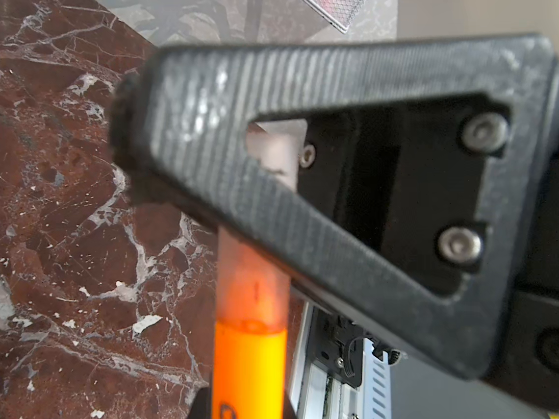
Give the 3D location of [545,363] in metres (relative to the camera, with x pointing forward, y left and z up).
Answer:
(0.070, -0.051, -0.028)

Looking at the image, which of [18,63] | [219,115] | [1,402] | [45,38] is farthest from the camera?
[45,38]

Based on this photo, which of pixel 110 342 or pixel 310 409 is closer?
pixel 110 342

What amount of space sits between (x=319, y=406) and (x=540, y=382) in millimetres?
310

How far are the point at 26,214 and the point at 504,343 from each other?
13.30 inches

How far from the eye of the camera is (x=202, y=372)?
0.937ft

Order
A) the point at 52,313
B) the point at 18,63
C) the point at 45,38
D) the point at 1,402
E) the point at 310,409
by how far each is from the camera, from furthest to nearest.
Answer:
the point at 45,38 → the point at 18,63 → the point at 310,409 → the point at 52,313 → the point at 1,402

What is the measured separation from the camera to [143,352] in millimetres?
266

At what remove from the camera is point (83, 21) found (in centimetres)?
47.5

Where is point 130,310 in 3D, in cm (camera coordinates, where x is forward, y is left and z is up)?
(27.8, 13.3, -8.4)

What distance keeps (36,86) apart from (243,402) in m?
0.437

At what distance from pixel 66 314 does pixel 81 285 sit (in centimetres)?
2.6

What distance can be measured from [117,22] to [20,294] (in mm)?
462

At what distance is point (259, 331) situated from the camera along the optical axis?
6.3cm

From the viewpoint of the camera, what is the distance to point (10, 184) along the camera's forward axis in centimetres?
27.7

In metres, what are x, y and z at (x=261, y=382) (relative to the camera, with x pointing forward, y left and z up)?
(0.063, 0.004, -0.031)

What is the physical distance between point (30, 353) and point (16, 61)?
325 mm

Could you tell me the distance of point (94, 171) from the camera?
338 millimetres

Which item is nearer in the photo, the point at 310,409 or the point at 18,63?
the point at 310,409

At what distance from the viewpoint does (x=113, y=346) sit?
25.4cm

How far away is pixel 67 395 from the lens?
8.61 inches

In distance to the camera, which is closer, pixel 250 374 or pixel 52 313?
pixel 250 374

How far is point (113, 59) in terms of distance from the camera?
465mm
